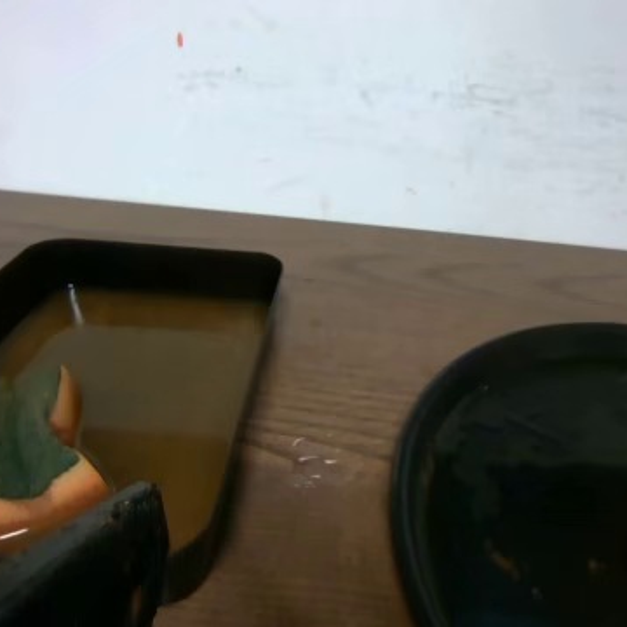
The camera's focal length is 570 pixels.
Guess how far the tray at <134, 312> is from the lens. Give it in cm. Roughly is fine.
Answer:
The camera is separated from the tray at <134, 312> by 42 cm.
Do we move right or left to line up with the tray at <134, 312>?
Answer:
Relative to my fingers, the tray at <134, 312> is on my left.
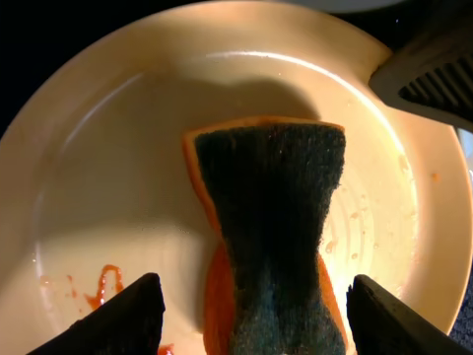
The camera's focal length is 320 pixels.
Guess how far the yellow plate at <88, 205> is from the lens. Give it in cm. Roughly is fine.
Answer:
The camera is separated from the yellow plate by 12 cm.
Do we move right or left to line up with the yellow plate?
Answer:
Relative to my fingers, the yellow plate is on my left.
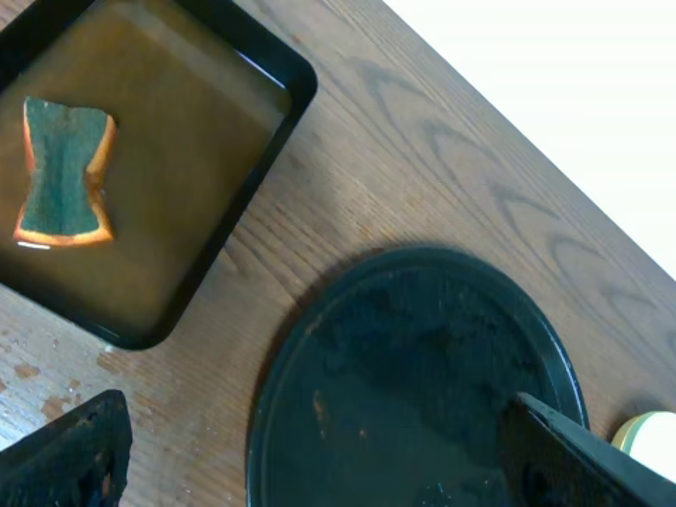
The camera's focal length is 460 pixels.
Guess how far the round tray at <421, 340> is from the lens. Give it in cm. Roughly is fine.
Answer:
The camera is separated from the round tray by 42 cm.
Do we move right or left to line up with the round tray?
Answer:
Relative to my fingers, the round tray is on my right.
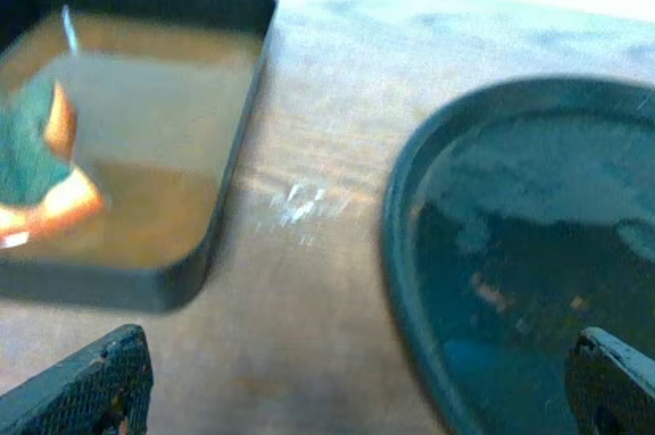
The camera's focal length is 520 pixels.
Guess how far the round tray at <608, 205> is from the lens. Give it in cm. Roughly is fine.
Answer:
The camera is separated from the round tray by 32 cm.
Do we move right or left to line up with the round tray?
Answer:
Relative to my fingers, the round tray is on my right.
